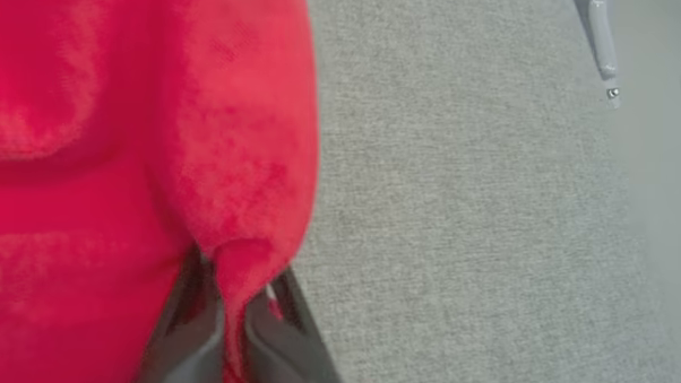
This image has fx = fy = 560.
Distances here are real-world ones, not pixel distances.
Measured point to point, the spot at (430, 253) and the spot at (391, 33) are 8 cm apart.
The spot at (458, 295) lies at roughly 19 cm from the camera.
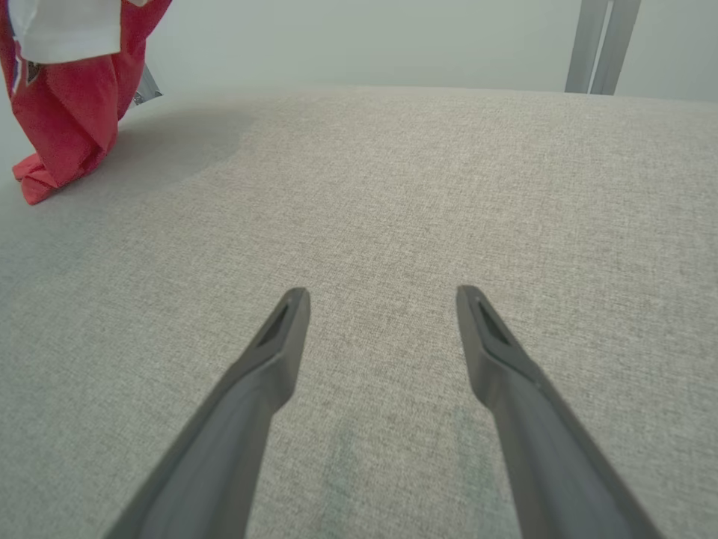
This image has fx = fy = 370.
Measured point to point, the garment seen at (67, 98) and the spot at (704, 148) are 47 cm apart.
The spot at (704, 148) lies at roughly 23 cm from the camera.
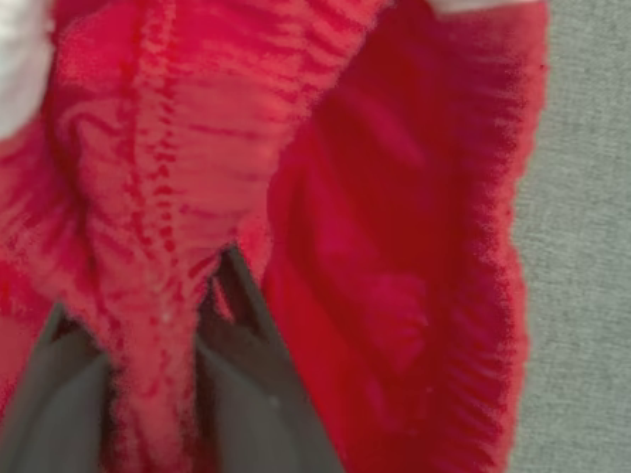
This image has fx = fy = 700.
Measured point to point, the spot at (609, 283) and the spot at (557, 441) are 5 cm apart.
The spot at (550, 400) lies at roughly 22 cm from the camera.
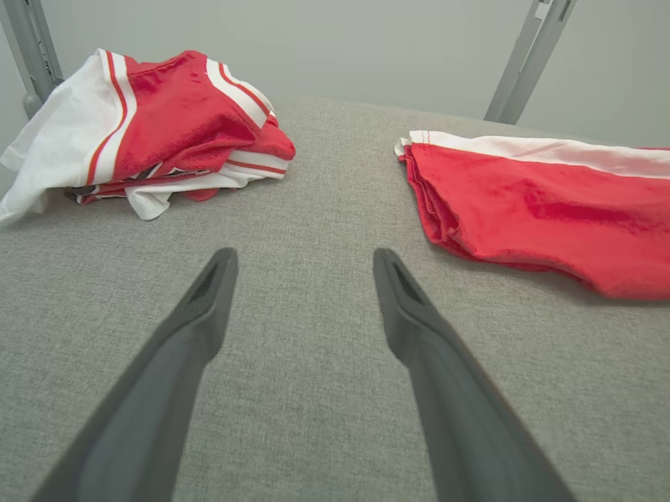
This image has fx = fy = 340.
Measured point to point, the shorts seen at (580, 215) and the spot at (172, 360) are 29 cm apart.
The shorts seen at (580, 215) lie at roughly 26 cm from the camera.
